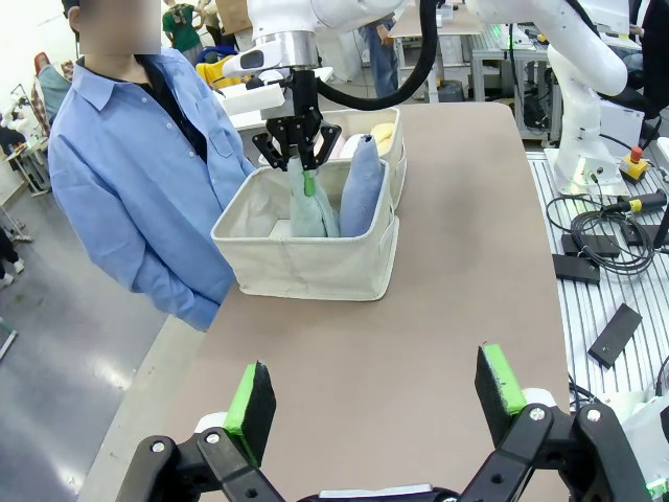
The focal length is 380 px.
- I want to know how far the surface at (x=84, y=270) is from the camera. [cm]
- 259 centimeters
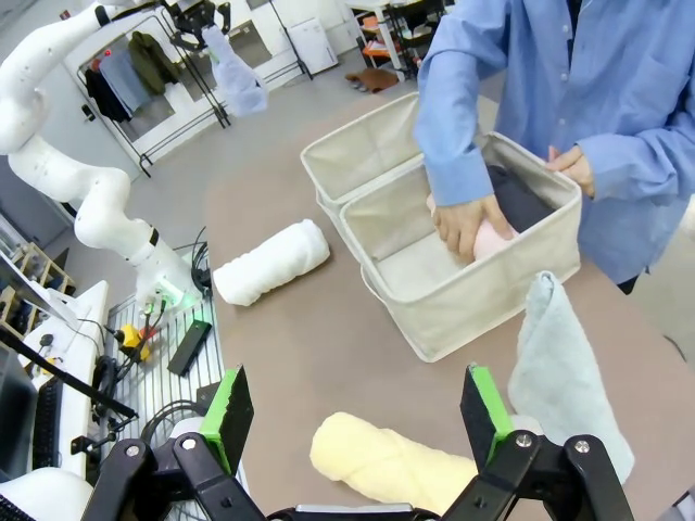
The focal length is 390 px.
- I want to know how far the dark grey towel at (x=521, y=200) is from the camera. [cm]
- 53 centimeters
